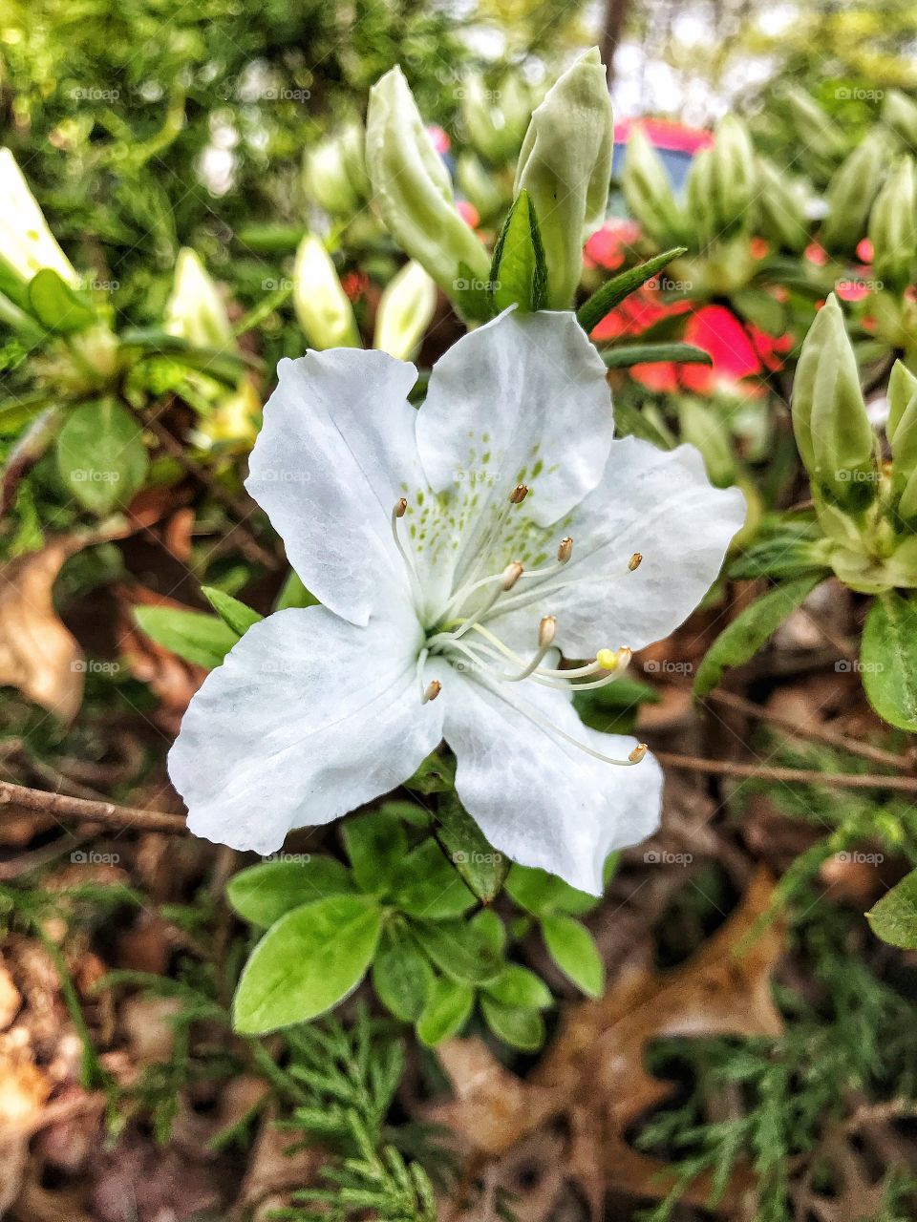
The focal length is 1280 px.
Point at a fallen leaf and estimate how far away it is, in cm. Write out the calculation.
Position in the image: (616, 1059)
Endpoints: (472, 1161), (782, 941)
Size in pixels = sqrt((782 - 472)**2 + (1161 - 941)**2) = 380 px
Real size ~ 6.8 cm
Distance from the camera = focal length * real size / size in pixels = 1280 * 6.8 / 380 = 22.9 cm
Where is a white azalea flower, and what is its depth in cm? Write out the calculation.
Position in the image: (453, 597)
Endpoints: (271, 851), (594, 352)
Size in pixels = sqrt((594 - 271)**2 + (851 - 352)**2) = 594 px
Real size ~ 7.3 cm
Distance from the camera = focal length * real size / size in pixels = 1280 * 7.3 / 594 = 15.7 cm
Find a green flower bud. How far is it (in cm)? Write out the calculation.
Position in the image: (568, 170)
Endpoints: (557, 306), (586, 52)
Size in pixels = sqrt((586 - 557)**2 + (306 - 52)**2) = 256 px
Real size ~ 3.0 cm
Distance from the camera = focal length * real size / size in pixels = 1280 * 3.0 / 256 = 15.0 cm
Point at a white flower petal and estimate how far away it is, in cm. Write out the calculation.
Position in the image: (510, 435)
Endpoints: (439, 592), (562, 313)
Size in pixels = sqrt((562 - 439)**2 + (592 - 313)**2) = 305 px
Real size ~ 3.8 cm
Distance from the camera = focal length * real size / size in pixels = 1280 * 3.8 / 305 = 15.9 cm
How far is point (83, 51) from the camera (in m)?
0.259
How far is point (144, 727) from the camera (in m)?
0.250
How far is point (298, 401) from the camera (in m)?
0.144
